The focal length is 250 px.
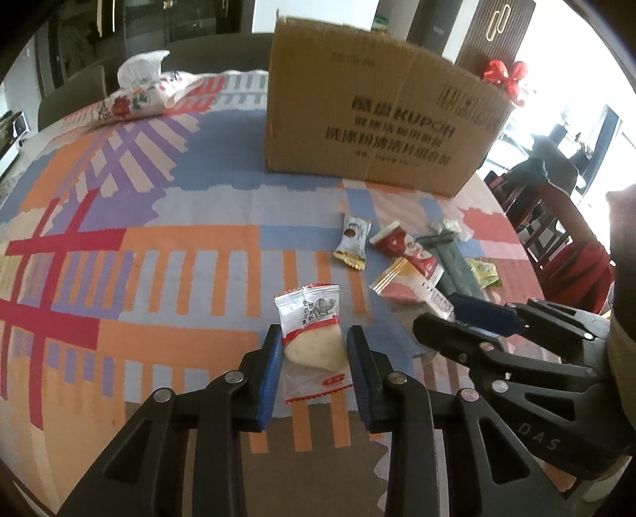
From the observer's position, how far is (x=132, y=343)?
0.419 ft

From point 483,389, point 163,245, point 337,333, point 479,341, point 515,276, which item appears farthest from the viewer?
point 515,276

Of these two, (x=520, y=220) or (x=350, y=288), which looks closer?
(x=350, y=288)

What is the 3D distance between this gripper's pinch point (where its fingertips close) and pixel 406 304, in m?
0.06

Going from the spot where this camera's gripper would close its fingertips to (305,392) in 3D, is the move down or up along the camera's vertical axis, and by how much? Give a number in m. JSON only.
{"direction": "down", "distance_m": 0.031}

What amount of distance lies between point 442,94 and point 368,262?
16.1cm

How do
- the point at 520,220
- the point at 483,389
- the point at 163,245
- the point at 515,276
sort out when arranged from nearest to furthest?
1. the point at 483,389
2. the point at 163,245
3. the point at 515,276
4. the point at 520,220

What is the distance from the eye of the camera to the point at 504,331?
0.379ft

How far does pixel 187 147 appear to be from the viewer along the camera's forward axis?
237 mm

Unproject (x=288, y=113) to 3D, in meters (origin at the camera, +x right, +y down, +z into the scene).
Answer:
(-0.022, -0.127, 0.169)

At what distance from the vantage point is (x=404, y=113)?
166 millimetres

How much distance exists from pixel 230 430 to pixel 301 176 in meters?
0.22

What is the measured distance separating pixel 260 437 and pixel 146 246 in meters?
0.17

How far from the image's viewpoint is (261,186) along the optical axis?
21.6 centimetres

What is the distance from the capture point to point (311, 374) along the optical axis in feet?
0.39

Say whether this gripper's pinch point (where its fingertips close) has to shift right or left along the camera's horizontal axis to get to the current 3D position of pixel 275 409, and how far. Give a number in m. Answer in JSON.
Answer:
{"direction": "left", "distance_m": 0.023}

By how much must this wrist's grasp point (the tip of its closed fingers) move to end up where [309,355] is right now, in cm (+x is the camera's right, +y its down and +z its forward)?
(-0.3, 0.9, -1.1)

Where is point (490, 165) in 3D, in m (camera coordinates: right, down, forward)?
(1.941, -1.157, 2.004)

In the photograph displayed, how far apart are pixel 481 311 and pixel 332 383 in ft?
0.34

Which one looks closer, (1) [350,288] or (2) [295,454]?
(2) [295,454]

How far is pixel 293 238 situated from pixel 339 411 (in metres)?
0.13

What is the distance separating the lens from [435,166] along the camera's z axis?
22.0cm

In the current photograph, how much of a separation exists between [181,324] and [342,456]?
134 millimetres

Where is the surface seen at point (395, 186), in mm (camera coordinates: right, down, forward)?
(89, -92, 249)

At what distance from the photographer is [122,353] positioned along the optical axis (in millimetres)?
122

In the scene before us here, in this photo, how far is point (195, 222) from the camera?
185mm

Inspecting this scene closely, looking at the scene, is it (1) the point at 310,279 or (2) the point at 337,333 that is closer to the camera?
(2) the point at 337,333
